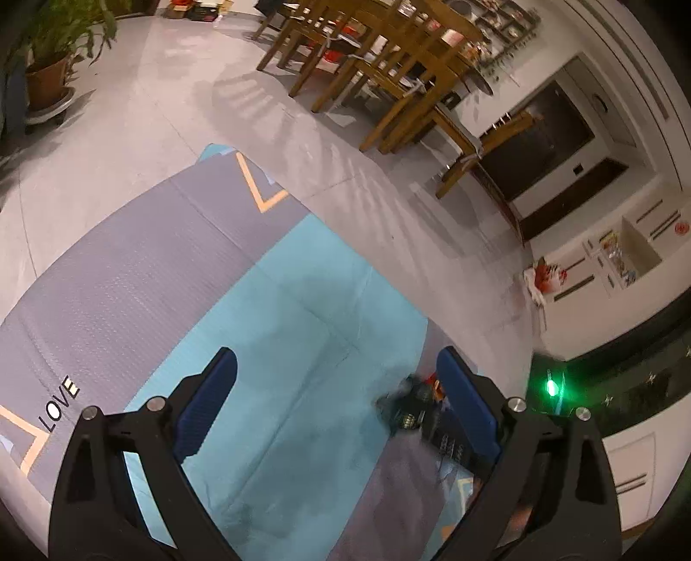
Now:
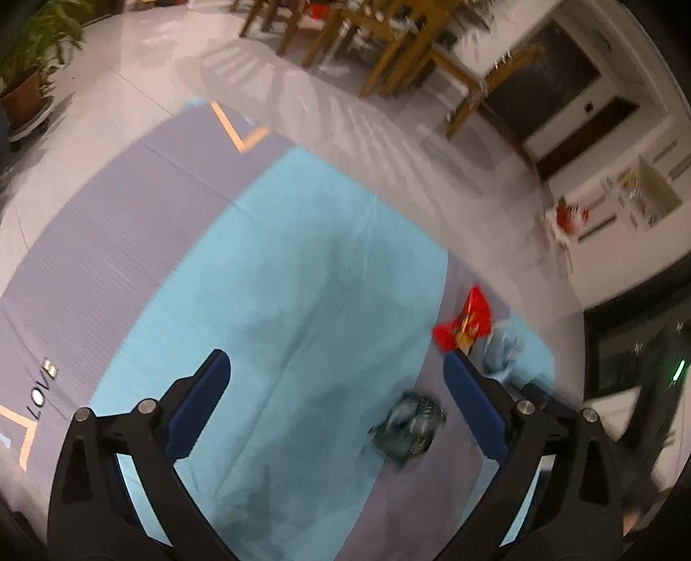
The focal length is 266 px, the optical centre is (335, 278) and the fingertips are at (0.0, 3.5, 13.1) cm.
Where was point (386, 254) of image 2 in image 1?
[376, 320]
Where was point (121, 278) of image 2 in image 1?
[150, 316]
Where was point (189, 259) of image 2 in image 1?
[215, 309]
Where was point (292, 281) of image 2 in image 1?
[300, 339]
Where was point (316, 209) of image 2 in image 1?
[323, 276]
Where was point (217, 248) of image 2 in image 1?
[240, 303]
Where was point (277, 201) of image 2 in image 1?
[291, 266]
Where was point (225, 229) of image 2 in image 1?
[247, 287]
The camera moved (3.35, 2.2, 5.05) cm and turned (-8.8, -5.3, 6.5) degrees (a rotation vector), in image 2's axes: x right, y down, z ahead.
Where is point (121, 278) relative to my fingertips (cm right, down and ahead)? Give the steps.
Match in image 1: (150, 316)
Lens distortion: too large to triangulate
Depth ≈ 17.2 cm
Right of the camera ≈ -18.3 cm
Down from the camera ≈ 0.0 cm
From the fingertips = (right, down, depth) - fingertips = (-18.3, 0.0, 17.2) - (0.0, 3.5, 13.1) = (-18.3, -3.5, 4.1) cm
Between the fingers? no
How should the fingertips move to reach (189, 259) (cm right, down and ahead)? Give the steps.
Match in image 1: (215, 309)
Lens distortion: too large to triangulate
Depth ≈ 20.8 cm
Right of the camera ≈ -12.8 cm
Down from the camera ≈ -1.7 cm
From the fingertips = (right, down, depth) - fingertips = (-12.8, -1.7, 20.8) - (0.0, 3.5, 13.1) = (-12.8, -5.2, 7.7) cm
Between the fingers? no
